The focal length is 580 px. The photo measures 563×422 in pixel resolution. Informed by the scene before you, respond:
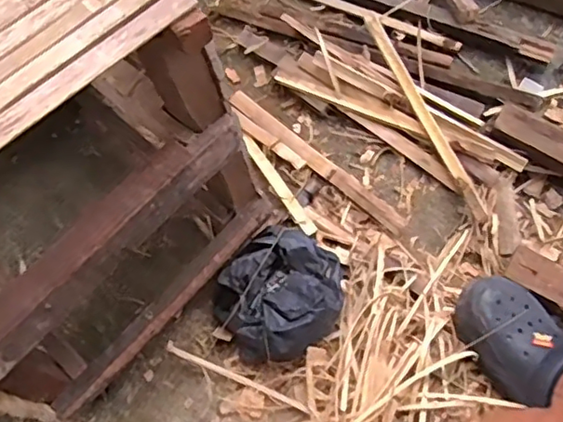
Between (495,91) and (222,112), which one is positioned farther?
(495,91)

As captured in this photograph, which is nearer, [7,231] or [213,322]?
[213,322]

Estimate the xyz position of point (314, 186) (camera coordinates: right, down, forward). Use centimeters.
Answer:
(5.5, -4.1, 91.1)

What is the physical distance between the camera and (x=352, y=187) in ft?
2.93

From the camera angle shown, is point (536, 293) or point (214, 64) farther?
point (536, 293)

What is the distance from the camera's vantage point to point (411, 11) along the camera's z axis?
1018 millimetres

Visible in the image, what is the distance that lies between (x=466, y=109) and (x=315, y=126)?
0.26 metres

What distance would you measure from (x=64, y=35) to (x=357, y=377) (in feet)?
1.77

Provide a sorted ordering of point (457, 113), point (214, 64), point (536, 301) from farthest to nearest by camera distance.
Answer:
point (457, 113), point (536, 301), point (214, 64)

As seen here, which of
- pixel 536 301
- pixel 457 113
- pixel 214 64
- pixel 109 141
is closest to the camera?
pixel 214 64

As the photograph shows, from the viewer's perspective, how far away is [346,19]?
1.05m

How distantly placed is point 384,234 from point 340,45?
36.3 centimetres

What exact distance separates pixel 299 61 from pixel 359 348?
1.615 ft

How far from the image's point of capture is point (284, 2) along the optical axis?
1.08 metres

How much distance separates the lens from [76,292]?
0.87 m

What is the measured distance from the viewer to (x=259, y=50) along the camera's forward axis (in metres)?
1.02

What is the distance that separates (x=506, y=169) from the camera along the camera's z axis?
88.2 cm

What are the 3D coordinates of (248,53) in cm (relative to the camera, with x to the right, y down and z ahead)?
(-5.5, -28.3, 102.3)

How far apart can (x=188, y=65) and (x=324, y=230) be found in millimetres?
370

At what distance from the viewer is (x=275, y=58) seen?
1.01 metres

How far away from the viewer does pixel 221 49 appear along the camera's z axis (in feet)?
3.52

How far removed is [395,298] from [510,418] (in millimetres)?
294

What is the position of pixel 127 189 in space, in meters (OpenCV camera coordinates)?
(-0.158, -0.025, 0.623)
